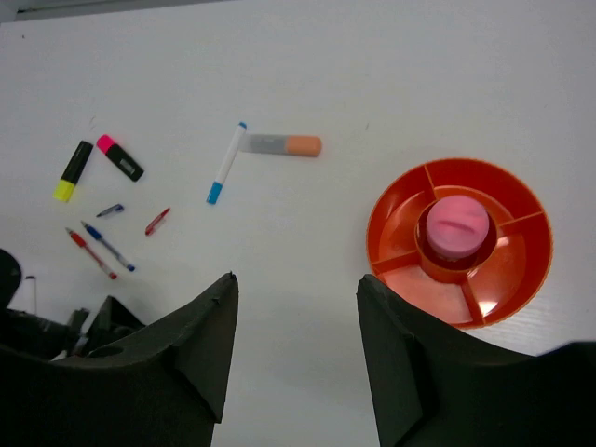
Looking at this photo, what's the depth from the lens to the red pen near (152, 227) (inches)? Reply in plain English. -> Approximately 20.7 inches.
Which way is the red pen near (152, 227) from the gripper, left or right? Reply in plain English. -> My answer: left.
